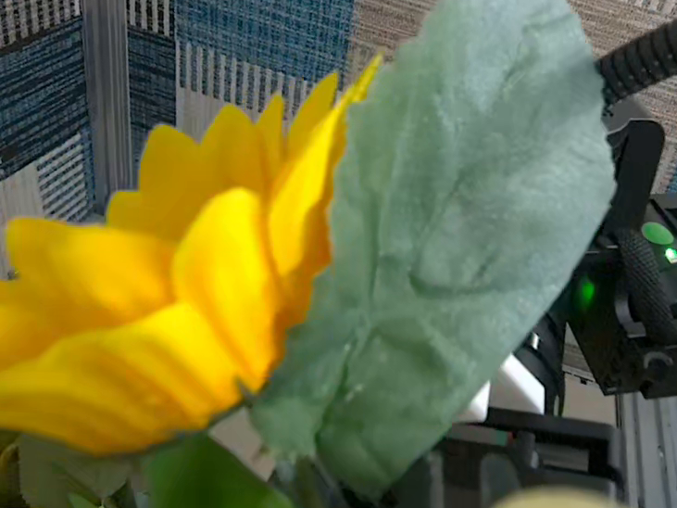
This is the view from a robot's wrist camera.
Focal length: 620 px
Point [574, 238] or point [228, 18]: which one is farther away from the camera?
Answer: point [228, 18]
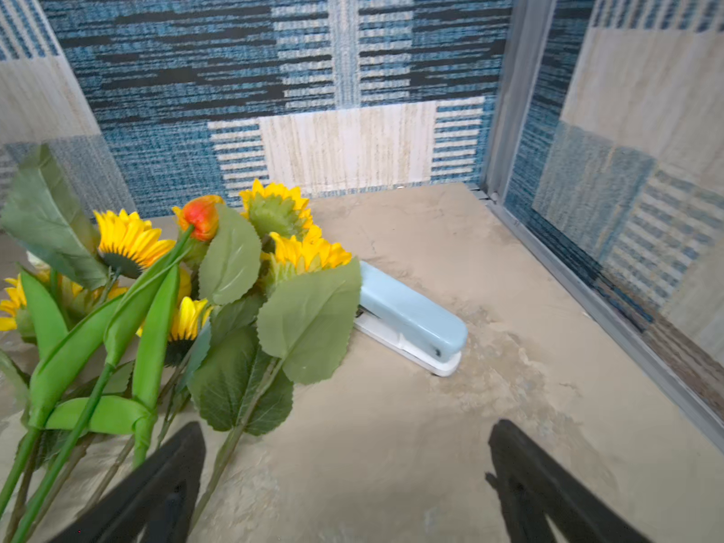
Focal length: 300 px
Point [136, 416] or point [153, 189]: which one is farther away from the camera?
Answer: point [153, 189]
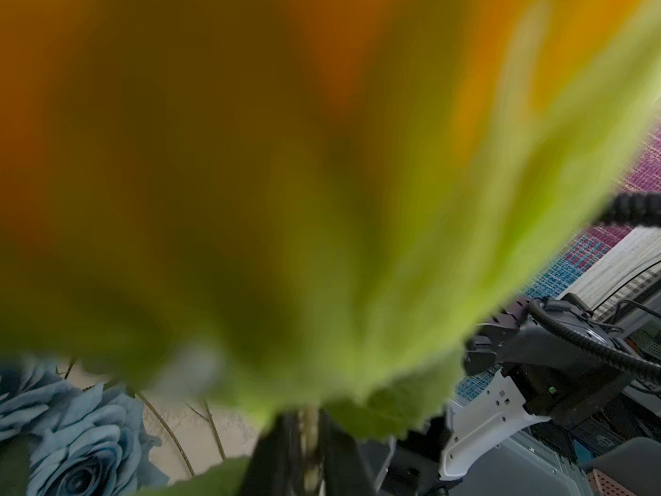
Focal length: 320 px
Point [69, 382] or point [527, 419]: which one is farther away from the camera?
Answer: point [527, 419]
